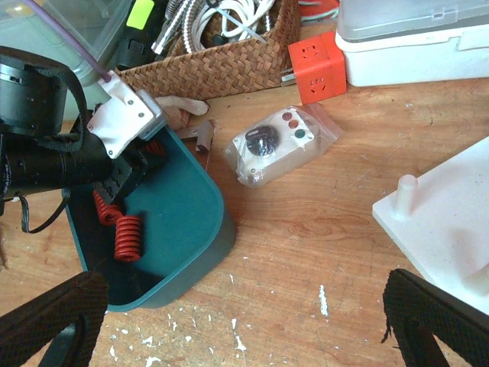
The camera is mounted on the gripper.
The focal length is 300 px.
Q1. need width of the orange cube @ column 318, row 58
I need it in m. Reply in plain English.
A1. Edge to edge, the orange cube @ column 318, row 58 spans 0.060 m.

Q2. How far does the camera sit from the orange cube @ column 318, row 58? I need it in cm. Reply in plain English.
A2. Measured from the camera, the orange cube @ column 318, row 58 is 35.1 cm away.

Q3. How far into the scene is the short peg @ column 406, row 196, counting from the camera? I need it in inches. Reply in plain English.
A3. From where the picture was taken, the short peg @ column 406, row 196 is about 9.5 in away.

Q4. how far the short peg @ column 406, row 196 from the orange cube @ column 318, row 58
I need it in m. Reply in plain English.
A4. Going straight from the short peg @ column 406, row 196 to the orange cube @ column 318, row 58 covers 0.198 m.

